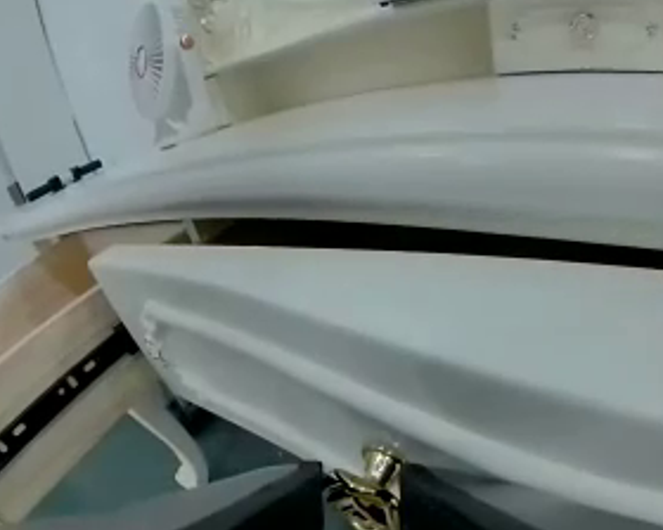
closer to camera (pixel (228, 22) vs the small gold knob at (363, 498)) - The small gold knob at (363, 498)
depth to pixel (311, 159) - 11.9 centimetres
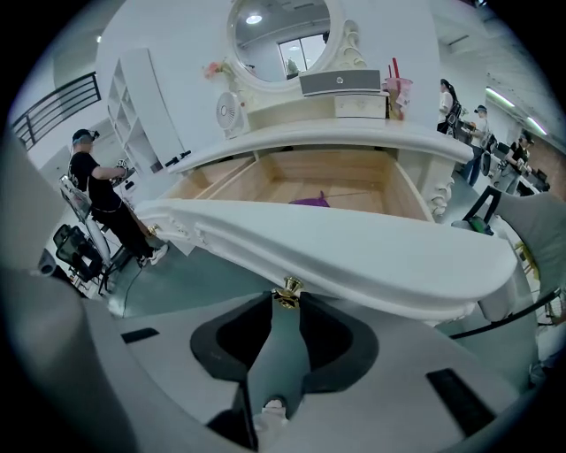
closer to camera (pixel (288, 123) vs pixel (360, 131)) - Pixel (360, 131)
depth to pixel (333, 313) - 6.8 centimetres
